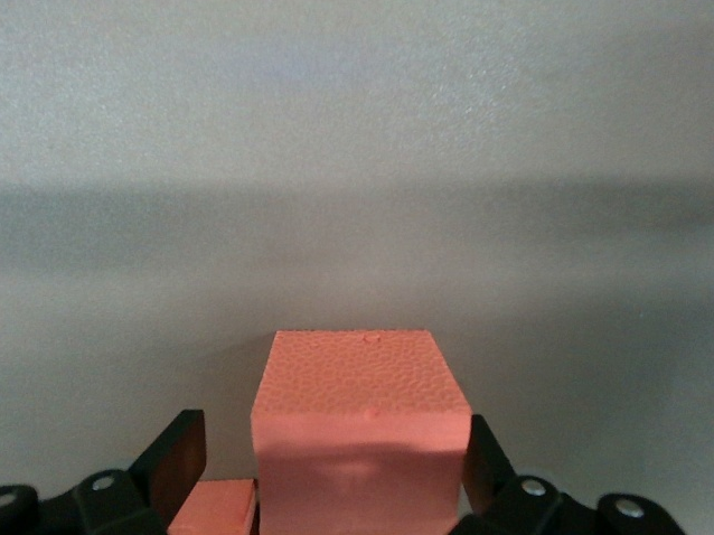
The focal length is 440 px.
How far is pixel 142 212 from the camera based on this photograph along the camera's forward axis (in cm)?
15.4

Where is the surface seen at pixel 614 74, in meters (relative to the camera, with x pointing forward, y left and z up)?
(0.151, -0.091, 0.068)

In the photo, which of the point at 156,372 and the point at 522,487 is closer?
the point at 522,487

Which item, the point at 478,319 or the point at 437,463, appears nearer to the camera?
the point at 437,463

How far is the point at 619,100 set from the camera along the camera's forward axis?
0.502 ft

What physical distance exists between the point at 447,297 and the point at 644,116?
96 millimetres

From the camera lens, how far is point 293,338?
0.160 metres

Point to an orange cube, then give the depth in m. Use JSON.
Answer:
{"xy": [359, 434], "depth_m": 0.114}

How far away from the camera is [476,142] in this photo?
0.507 feet

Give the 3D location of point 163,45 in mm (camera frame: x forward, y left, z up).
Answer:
(141, 63, 72)

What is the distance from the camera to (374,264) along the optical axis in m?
0.164

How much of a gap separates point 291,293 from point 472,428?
79 millimetres

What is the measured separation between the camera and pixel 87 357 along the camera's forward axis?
0.167 meters

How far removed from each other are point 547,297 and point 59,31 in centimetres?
19.4

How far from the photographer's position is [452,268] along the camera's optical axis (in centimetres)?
16.5

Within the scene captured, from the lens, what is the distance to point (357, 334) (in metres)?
0.165

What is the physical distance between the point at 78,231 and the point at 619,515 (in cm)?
18.1

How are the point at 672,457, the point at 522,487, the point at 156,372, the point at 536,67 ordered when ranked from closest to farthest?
the point at 522,487, the point at 536,67, the point at 156,372, the point at 672,457
